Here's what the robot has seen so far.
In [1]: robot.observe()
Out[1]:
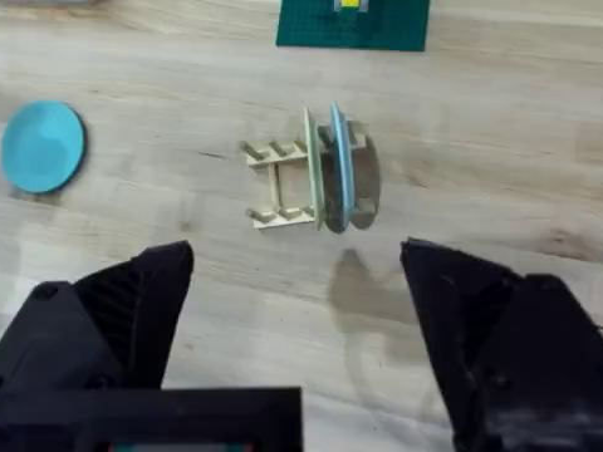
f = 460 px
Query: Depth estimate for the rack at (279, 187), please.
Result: About 49.1cm
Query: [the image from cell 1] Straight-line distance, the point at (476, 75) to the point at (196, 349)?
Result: About 40.7cm
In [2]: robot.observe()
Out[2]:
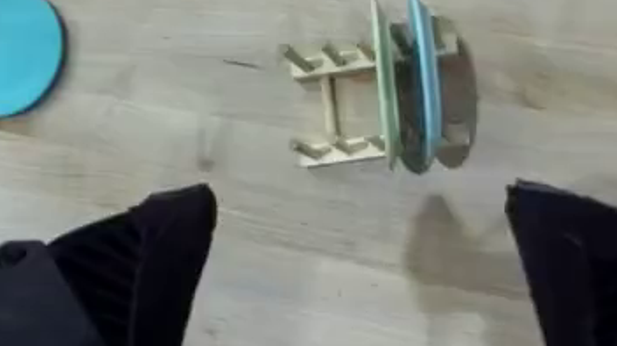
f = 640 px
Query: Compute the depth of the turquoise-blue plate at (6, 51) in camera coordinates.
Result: About 57.6cm
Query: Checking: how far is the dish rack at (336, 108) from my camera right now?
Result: About 49.1cm
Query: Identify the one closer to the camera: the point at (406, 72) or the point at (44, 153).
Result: The point at (406, 72)
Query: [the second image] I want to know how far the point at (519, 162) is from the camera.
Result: About 45.0cm
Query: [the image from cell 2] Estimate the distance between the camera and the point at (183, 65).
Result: About 53.2cm
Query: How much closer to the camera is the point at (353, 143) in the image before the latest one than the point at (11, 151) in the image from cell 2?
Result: 10.6cm
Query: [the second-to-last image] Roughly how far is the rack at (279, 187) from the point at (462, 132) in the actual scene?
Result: About 19.5cm
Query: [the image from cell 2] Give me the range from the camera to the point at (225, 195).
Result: About 51.2cm
